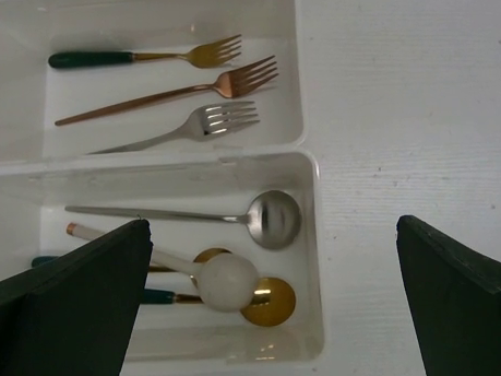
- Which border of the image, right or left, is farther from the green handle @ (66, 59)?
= right
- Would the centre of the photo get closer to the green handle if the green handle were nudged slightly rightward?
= yes
